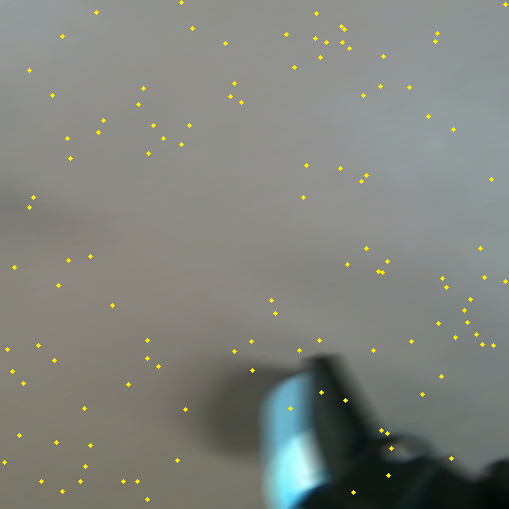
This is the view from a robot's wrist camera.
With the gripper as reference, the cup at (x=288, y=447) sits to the right.
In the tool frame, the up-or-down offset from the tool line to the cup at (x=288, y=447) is 4 inches down.
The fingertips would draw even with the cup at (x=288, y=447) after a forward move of 6 inches.
